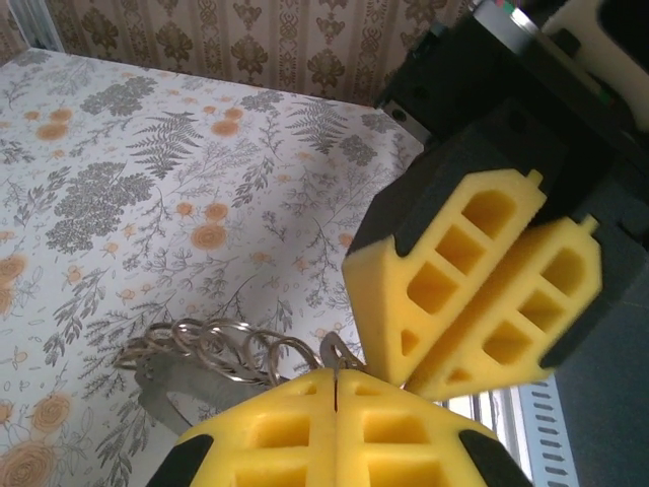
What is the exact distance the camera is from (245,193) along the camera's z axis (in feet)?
1.687

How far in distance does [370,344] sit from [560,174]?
2.76 inches

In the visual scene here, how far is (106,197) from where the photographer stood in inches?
19.09

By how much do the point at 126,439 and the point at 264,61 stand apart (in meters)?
0.637

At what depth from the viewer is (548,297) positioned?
9.9 cm

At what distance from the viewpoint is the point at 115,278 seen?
0.413 meters

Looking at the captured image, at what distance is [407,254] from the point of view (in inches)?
3.73

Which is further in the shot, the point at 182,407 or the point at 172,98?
the point at 172,98

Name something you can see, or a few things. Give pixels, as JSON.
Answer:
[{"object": "keyring", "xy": [217, 350]}, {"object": "keys", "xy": [160, 391]}]

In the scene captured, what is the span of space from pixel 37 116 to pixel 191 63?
0.286 m

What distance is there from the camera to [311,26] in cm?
65.9

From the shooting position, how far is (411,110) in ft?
0.428

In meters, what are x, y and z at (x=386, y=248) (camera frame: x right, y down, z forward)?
(0.014, 0.001, 0.095)

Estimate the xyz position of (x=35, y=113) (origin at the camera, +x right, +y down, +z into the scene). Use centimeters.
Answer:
(-43.1, -19.3, 57.7)

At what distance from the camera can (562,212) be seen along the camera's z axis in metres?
0.100

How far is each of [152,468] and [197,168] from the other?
36.2cm

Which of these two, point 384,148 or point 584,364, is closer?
point 584,364

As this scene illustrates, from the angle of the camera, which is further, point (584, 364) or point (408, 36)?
point (408, 36)
